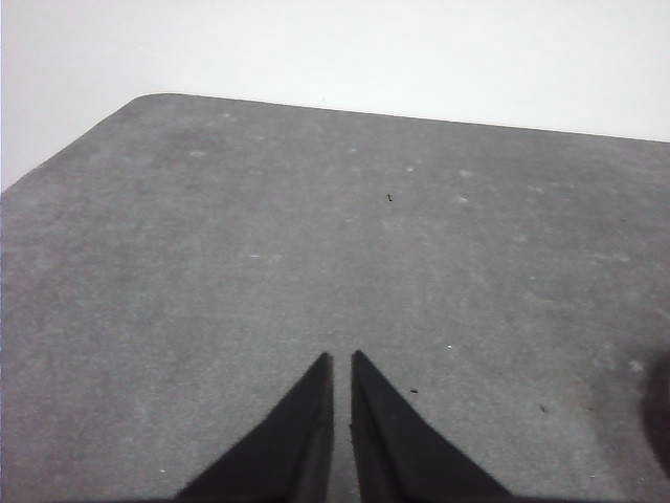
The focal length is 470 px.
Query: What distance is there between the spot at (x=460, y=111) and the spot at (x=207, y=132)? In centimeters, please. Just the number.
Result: 36.2
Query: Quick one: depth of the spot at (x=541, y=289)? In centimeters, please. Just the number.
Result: 36.6
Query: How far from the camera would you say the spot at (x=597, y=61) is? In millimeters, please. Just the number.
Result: 656
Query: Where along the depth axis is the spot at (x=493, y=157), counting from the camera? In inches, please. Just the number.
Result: 23.5
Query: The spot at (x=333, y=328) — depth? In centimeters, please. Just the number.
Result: 30.7
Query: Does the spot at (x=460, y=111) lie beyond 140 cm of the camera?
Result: Nope
